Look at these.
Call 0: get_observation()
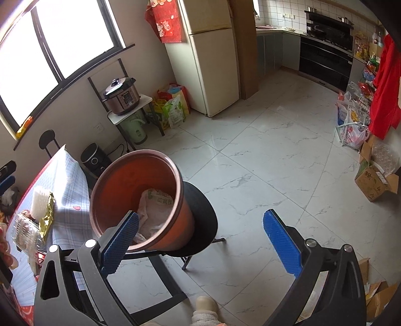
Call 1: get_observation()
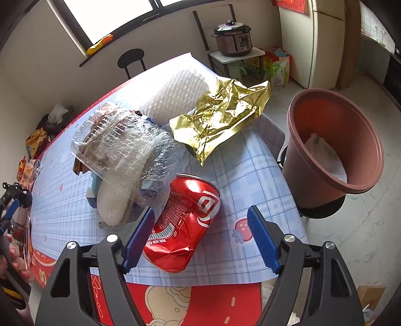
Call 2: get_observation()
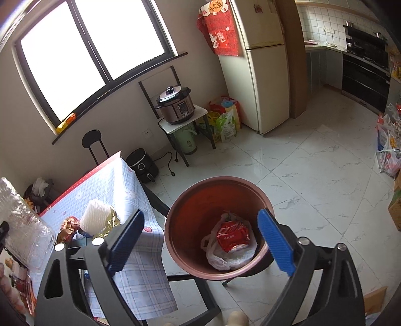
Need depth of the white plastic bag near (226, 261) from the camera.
14.9 in.
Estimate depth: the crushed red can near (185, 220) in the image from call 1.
About 5.3 in.
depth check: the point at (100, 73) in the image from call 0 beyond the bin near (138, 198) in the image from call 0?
yes
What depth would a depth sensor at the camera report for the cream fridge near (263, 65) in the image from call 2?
I'd say 38.0 in.
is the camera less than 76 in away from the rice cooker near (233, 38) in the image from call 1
yes
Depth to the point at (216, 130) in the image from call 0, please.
It's 55.3 in away.
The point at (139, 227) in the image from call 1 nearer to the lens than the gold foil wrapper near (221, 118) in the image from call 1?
yes
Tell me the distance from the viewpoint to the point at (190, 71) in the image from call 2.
Around 52.8 in.
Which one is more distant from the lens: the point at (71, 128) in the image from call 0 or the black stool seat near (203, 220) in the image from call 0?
The point at (71, 128) in the image from call 0 is further.
